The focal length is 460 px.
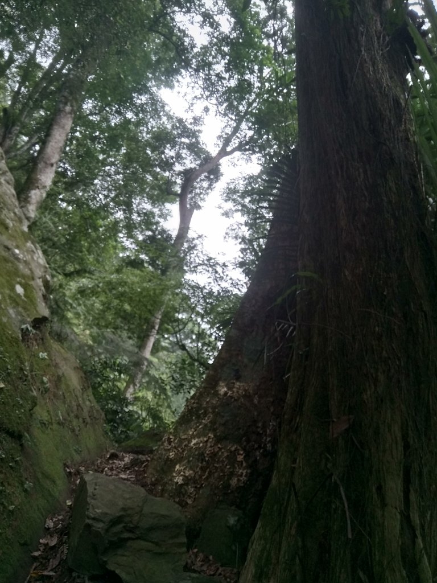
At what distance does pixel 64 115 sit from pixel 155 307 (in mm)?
4221

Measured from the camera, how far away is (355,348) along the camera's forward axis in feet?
7.09

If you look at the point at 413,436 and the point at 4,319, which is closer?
the point at 413,436

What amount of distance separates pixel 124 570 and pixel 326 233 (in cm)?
223

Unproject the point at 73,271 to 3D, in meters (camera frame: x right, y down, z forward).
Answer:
(-3.38, -0.46, 10.74)

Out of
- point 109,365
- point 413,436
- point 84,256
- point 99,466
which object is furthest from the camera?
point 84,256

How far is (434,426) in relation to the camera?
1983 millimetres

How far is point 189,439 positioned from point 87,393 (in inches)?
116

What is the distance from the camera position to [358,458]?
6.60ft

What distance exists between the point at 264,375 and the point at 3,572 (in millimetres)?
2135

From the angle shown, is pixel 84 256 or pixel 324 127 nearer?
pixel 324 127

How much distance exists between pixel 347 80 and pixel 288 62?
659 cm

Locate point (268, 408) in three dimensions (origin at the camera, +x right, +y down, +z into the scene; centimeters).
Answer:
(39, 91, 358)

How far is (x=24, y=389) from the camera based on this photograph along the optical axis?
3619mm

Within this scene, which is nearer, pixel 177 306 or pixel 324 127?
pixel 324 127

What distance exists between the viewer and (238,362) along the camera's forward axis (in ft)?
12.8

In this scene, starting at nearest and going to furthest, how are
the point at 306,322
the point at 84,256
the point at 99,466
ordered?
the point at 306,322
the point at 99,466
the point at 84,256

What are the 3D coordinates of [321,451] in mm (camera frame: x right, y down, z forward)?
(485, 753, 2180)

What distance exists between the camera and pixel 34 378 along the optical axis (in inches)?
167

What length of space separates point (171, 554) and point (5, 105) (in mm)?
14209

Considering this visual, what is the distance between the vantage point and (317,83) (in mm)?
2914

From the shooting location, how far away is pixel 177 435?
374 centimetres

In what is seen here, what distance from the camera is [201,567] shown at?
9.60 ft
